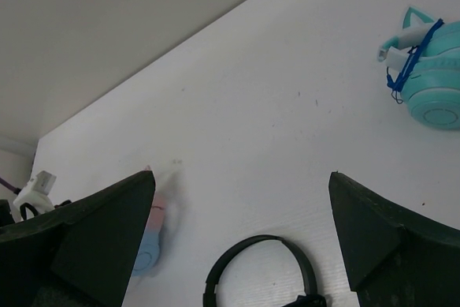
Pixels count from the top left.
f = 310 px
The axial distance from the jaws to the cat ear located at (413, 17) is 277 millimeters.
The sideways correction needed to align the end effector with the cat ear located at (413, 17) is 203 millimeters to the right.
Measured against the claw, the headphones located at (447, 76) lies right.
